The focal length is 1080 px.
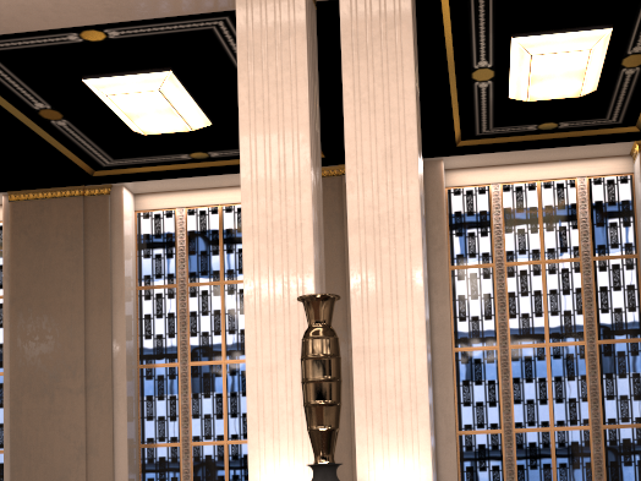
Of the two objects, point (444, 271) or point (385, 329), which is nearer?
point (385, 329)

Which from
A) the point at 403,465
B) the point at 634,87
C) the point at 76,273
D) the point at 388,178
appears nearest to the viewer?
the point at 403,465

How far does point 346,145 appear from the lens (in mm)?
10561

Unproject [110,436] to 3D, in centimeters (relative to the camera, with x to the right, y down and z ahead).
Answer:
(-340, 316, 1721)

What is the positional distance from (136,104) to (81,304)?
4.57m

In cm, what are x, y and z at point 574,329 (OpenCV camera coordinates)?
(402, 141, 1705)

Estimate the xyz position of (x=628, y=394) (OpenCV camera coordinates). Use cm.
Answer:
(481, 240, 1670)

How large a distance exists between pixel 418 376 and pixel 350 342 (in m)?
6.98

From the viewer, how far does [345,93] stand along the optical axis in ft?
35.0

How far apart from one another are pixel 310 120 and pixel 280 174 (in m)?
0.60

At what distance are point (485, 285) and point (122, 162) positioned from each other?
6.12 metres

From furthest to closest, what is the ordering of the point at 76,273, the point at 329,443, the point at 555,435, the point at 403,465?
the point at 76,273, the point at 555,435, the point at 403,465, the point at 329,443

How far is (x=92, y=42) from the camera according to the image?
42.8ft

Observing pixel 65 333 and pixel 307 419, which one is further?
pixel 65 333

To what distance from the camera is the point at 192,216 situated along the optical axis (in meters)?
18.5

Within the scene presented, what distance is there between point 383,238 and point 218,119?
6089 mm

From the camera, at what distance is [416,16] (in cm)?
1232

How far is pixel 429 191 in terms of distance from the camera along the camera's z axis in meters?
17.3

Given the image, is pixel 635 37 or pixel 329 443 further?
pixel 635 37

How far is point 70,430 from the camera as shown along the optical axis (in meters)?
17.3

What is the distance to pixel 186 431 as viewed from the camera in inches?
695

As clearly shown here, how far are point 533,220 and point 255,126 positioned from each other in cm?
797

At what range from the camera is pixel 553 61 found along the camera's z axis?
13594 millimetres
